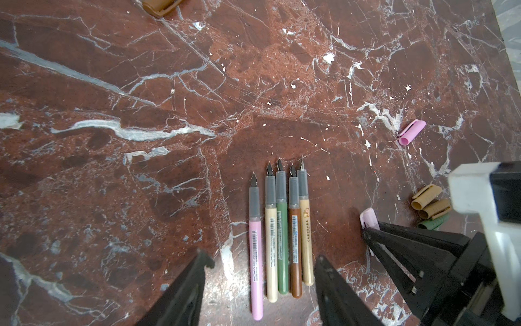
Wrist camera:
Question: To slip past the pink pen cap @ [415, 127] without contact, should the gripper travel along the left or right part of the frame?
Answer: left

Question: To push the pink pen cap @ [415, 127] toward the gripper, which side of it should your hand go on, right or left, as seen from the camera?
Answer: right

